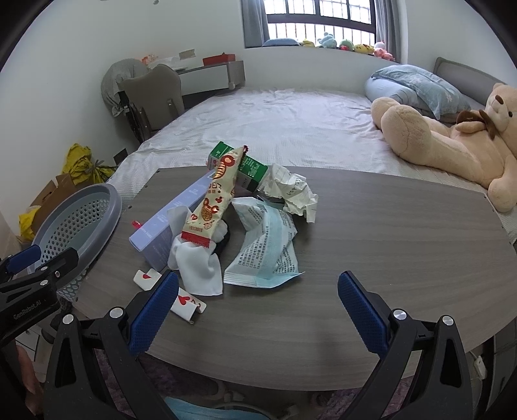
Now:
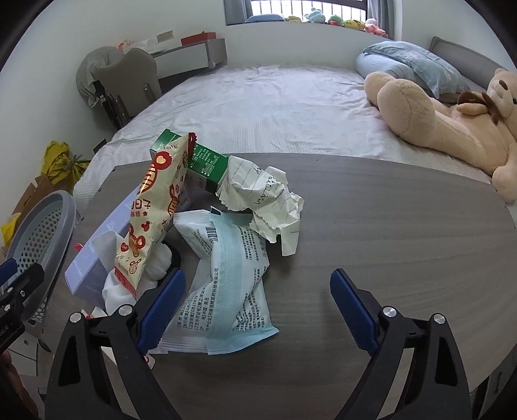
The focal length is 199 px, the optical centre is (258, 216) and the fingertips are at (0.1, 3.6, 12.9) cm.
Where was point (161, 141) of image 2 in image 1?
[217, 149]
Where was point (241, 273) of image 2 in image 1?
[281, 232]
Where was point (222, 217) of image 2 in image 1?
[265, 202]
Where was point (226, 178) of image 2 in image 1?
[268, 177]
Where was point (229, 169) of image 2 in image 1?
[272, 170]
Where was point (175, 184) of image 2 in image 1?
[235, 178]
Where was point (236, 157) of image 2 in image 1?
[276, 164]
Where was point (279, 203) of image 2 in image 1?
[303, 194]
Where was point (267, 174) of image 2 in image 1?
[295, 176]
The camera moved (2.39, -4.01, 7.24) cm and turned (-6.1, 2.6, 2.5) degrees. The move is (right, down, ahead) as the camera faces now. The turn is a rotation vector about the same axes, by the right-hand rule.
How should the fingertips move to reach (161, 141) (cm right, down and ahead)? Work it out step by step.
In image 1: (217, 149)
Lens distortion: too large to triangulate
Depth by eye ≈ 16.5 cm
Right of the camera ≈ -9.4 cm
Down from the camera ≈ -7.3 cm
Offset = (right, down, depth) - fingertips = (-9.4, -7.3, 16.5) - (0.1, 3.6, 12.9) = (-9.5, -10.9, 3.6) cm
Between the fingers? no
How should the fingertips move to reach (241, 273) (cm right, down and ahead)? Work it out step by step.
In image 1: (281, 232)
Lens distortion: small
Without the rotation = (281, 232) rotated by (6.1, -2.6, -2.5) degrees = (272, 210)
Shift in y = 210 - 273 = -63 px
Pixels from centre = 210 - 216 = -6 px
Depth = (focal length · move down - pixels from centre · move ahead) / shift = (199 · (-4.01) - (-6) · 7.24) / (-63) = (-797.99 - (-43.44)) / (-63) = -754.55 / (-63) = 12.0 cm
Right of the camera = (x - centre x) · depth / focal length = (241 - 258) · 12.0 / 199 = -1.0 cm
Down from the camera = (y - centre y) · depth / focal length = (273 - 216) · 12.0 / 199 = 3.4 cm
Offset = (right, down, depth) - fingertips = (-1.0, 3.4, 12.0) - (0.1, 3.6, 12.9) = (-1.1, -0.2, -0.9) cm
Between the fingers? yes
